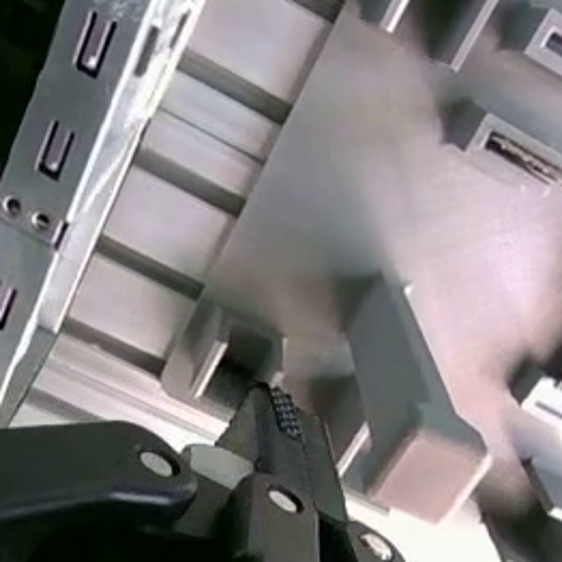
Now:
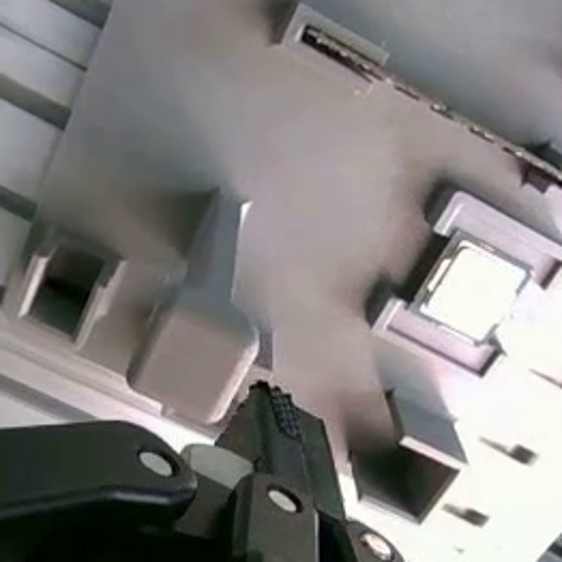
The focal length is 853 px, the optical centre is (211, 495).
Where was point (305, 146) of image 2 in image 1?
[469, 236]
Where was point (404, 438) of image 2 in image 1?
[551, 509]
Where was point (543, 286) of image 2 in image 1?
out of view
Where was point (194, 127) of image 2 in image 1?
[363, 217]
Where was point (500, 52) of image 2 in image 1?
out of view
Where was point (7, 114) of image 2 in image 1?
[181, 202]
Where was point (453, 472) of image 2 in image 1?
out of view
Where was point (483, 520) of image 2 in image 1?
out of view
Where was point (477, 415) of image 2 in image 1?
out of view
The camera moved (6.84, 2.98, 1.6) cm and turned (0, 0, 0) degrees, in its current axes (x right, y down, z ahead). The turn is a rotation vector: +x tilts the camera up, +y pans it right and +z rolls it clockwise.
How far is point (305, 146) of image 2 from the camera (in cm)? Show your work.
Match in image 1: (469, 236)
Lens distortion: small
With the camera's turn undone = (469, 236) rotated by (0, 0, 0) degrees = (469, 236)
Shift in x = 469 - 305 = 164 px
Pixels from centre = 469 - 211 = 258 px
Depth = (focal length * move right - pixels from centre * move ahead) / shift = (853 * 6.84 - 258 * 1.6) / 164 = (5834.52 - 412.8) / 164 = 5421.72 / 164 = 33.1 cm
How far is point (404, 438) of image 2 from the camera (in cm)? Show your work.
Match in image 1: (551, 509)
Lens distortion: small
With the camera's turn undone = (551, 509) rotated by (0, 0, 0) degrees = (551, 509)
Shift in x = 551 - 404 = 147 px
Pixels from centre = 551 - 211 = 340 px
Depth = (focal length * move right - pixels from centre * move ahead) / shift = (853 * 6.84 - 340 * 1.6) / 147 = (5834.52 - 544) / 147 = 5290.52 / 147 = 36.0 cm
